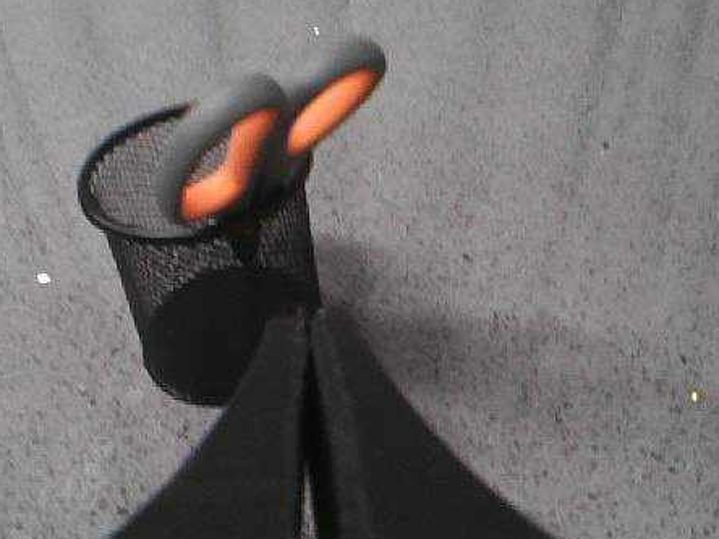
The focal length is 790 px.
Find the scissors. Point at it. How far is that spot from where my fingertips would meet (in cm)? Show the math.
Where the fingertips would meet: pixel (316, 373), depth ~ 11.7 cm
Scissors: pixel (276, 122), depth ~ 21.7 cm
Ahead = object depth - fingertip depth = 21.7 - 11.7 = 10.0 cm
Right of the fingertips ~ -1.1 cm
Down from the fingertips ~ -4.2 cm
Total distance = sqrt(ahead**2 + right**2 + down**2) = sqrt(10.0**2 + (-1.1)**2 + (-4.2)**2) = 10.9 cm
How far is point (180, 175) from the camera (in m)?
0.217
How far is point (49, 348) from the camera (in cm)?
36.2
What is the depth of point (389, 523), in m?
0.065
